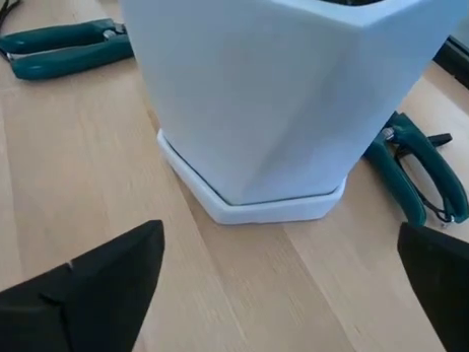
To line the gripper up with the dark green handle at pixel (56, 37) in its own frame, it must move 3 inches up.
To be level with the dark green handle at pixel (56, 37), the gripper must still advance 8 inches.
